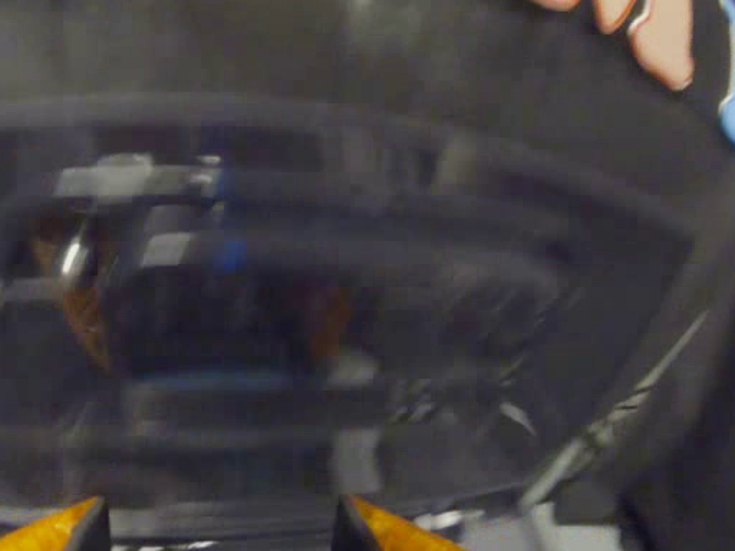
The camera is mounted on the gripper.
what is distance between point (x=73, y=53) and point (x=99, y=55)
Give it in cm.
1.2 centimeters
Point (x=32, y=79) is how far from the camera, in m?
0.153 meters
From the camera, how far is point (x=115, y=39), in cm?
16.1 centimeters
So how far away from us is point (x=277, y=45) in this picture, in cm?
18.6 centimeters
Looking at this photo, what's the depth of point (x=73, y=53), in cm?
15.7 centimeters
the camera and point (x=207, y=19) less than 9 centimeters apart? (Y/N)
N
